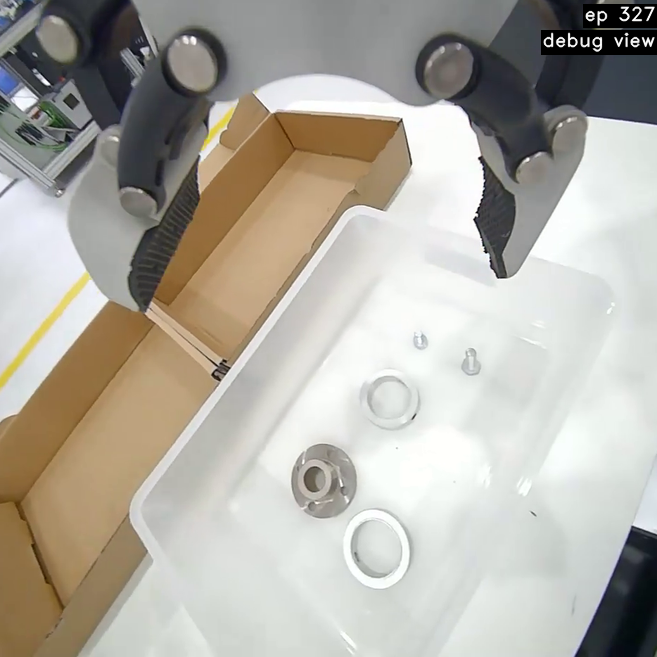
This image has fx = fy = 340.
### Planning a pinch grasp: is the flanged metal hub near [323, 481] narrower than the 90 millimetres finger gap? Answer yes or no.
Yes.

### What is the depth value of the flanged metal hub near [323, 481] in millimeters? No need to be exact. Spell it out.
Two hundred sixty-four millimetres.

